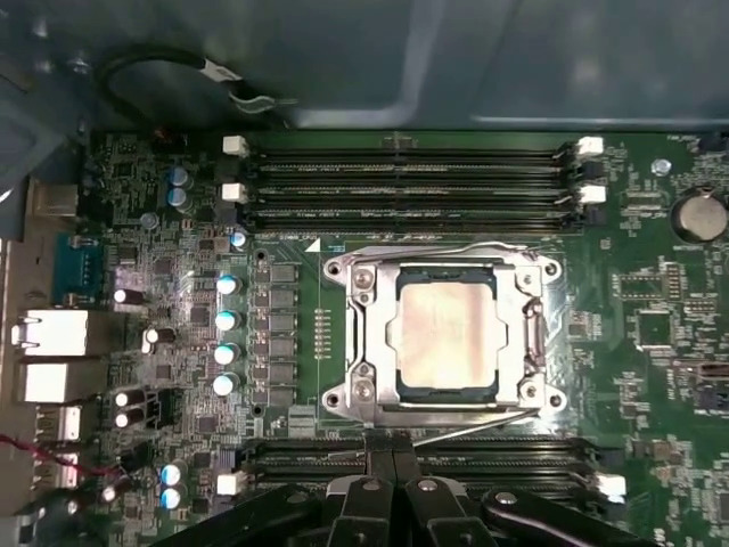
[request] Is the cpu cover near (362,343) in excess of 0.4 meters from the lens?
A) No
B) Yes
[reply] A
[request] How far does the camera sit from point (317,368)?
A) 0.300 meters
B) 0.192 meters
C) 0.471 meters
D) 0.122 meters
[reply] B
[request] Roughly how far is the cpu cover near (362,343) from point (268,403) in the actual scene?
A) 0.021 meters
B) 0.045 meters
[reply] B
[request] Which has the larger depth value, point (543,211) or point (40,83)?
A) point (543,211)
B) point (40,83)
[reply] A
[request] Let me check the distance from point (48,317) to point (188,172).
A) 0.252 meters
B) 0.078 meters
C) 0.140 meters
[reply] B
